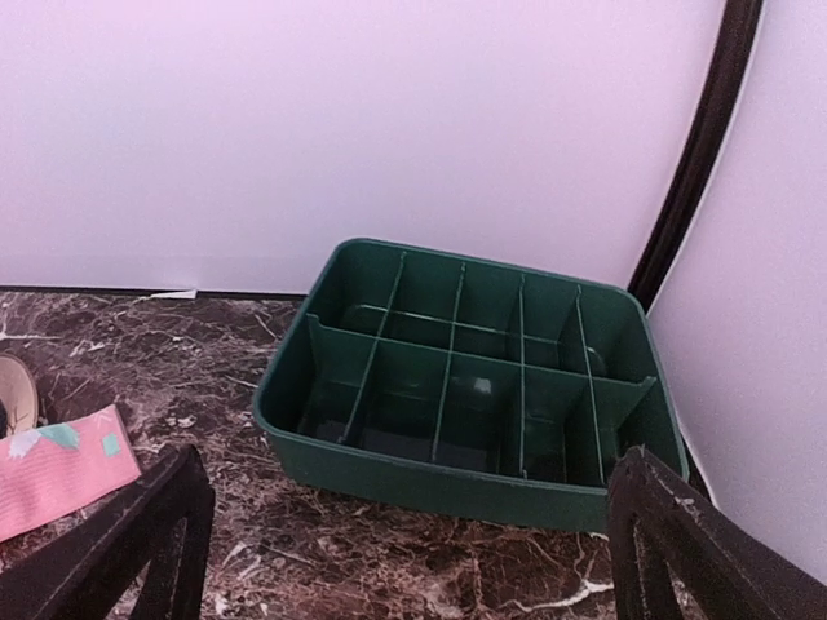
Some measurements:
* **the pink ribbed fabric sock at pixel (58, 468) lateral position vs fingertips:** left 29 cm
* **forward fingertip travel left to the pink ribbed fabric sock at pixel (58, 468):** 10 cm
